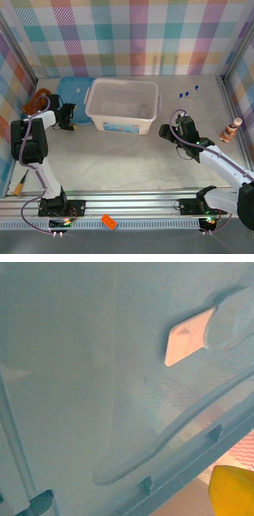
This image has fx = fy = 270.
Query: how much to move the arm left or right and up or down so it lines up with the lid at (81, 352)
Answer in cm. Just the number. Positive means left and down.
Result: (0.4, -4.4)
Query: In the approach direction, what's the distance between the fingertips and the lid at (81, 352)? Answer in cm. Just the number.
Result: 1.1
